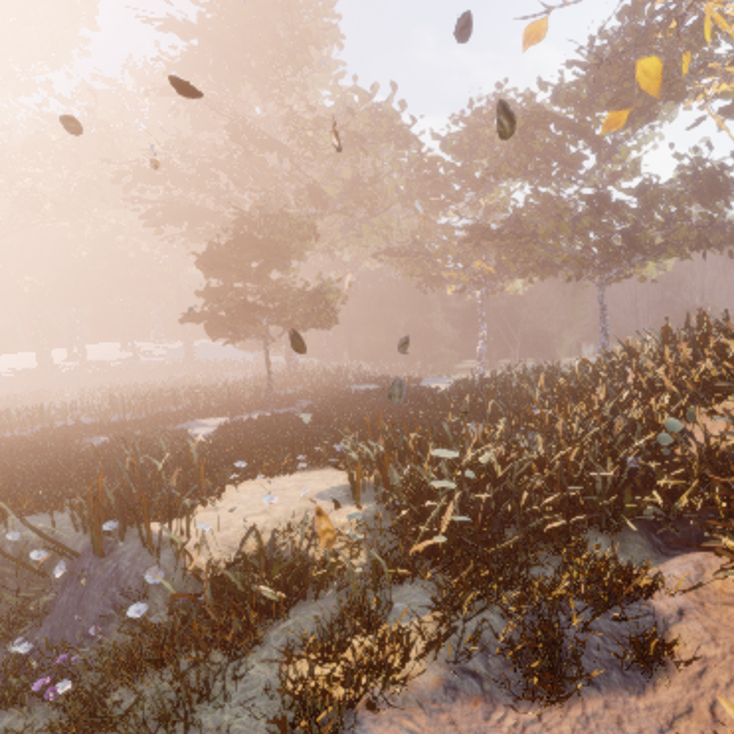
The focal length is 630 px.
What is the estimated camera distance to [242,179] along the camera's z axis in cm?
4131

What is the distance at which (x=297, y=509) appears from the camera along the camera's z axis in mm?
11311

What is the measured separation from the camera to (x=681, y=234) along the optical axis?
103ft

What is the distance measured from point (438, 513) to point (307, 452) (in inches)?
223

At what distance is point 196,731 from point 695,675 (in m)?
5.18

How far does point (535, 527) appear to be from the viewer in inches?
396

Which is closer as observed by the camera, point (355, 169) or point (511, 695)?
point (511, 695)

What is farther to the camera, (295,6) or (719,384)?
(295,6)

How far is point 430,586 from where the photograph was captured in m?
8.96

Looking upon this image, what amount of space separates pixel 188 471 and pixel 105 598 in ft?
15.7

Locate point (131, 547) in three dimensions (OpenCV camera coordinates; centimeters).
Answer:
(-368, 288, 1023)

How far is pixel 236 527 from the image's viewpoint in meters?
10.7

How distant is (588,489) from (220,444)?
11.0 m

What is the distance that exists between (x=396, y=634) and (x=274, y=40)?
4144 cm

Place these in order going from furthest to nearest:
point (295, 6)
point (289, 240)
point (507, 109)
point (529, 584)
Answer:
point (295, 6) → point (289, 240) → point (529, 584) → point (507, 109)

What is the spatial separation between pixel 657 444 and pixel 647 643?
5.35 meters

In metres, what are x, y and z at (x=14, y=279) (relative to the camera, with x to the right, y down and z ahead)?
(-37.48, -9.14, 71.84)

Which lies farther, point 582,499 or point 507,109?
point 582,499

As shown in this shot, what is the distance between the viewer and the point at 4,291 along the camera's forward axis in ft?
244

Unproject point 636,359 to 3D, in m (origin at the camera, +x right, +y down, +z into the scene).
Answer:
(6.77, -0.17, 15.36)

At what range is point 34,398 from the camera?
5121cm

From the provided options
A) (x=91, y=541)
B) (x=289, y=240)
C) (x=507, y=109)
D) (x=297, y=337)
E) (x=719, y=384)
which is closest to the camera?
(x=507, y=109)

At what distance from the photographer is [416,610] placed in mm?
8066
